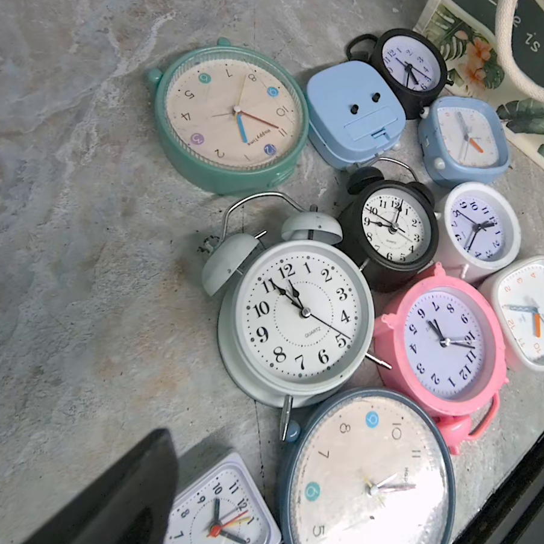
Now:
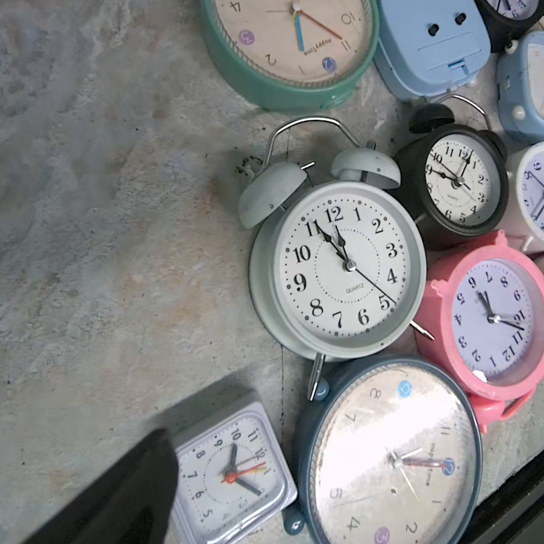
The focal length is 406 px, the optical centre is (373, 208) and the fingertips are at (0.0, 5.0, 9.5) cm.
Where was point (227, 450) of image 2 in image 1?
[210, 505]
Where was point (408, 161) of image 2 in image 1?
[347, 217]
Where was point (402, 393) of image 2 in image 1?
[370, 423]
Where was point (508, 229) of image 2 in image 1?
[445, 261]
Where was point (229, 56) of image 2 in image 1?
[184, 156]
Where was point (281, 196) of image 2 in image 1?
[237, 261]
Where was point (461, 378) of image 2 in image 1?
[423, 400]
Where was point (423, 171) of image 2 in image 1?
[360, 223]
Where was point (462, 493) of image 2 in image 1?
[443, 514]
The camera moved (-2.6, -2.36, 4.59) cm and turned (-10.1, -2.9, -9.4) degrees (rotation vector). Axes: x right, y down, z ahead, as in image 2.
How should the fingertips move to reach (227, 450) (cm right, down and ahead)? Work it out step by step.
Same point in image 1: (210, 505)
Lens distortion: small
With the camera's turn undone = (210, 505) rotated by (10.1, 2.9, 9.4) degrees = (212, 378)
Shift in y = 378 - 450 = -72 px
Pixels from centre = 378 - 208 = 170 px
Depth = (focal length · move down - pixels from centre · move ahead) / shift = (406 · (-2.36) - 170 · 4.59) / (-72) = (-958.16 - 780.3) / (-72) = -1738.46 / (-72) = 24.1 cm
Right of the camera ≈ -8.7 cm
Down from the camera ≈ 13.4 cm
From the fingertips = (right, down, depth) - fingertips = (-8.7, 13.4, 24.1) - (0.0, 5.0, 9.5) = (-8.7, 8.4, 14.6) cm
Between the fingers? no
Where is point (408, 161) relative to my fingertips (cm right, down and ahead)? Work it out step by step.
Same point in image 1: (347, 217)
Lens distortion: small
With the camera's turn undone = (347, 217) rotated by (10.1, 2.9, 9.4) degrees = (372, 143)
Shift in x = 372 - 408 = -36 px
Pixels from centre = 372 - 373 = -1 px
Depth = (focal length · move right - pixels from centre · move ahead) / shift = (406 · (-2.6) - (-1) · 4.59) / (-36) = (-1055.6 - (-4.59)) / (-36) = -1051.01 / (-36) = 29.2 cm
Right of the camera ≈ 2.5 cm
Down from the camera ≈ -3.2 cm
From the fingertips = (right, down, depth) - fingertips = (2.5, -3.2, 29.2) - (0.0, 5.0, 9.5) = (2.5, -8.2, 19.7) cm
Between the fingers? no
